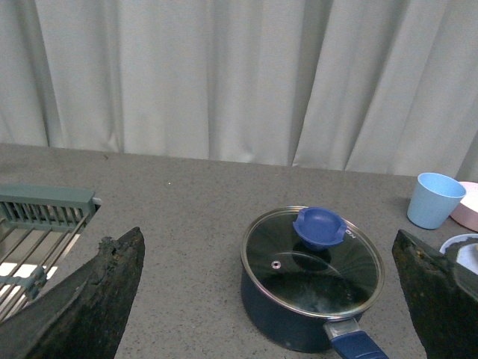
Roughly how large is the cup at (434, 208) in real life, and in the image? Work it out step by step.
Physical size: about 10.4 cm
Opposite edges: (428, 228), (445, 175)
Apparent size = sqrt((445 - 428)^2 + (228 - 175)^2) = 56 px
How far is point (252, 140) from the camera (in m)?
0.683
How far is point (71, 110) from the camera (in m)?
0.663
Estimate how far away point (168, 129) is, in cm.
67.9
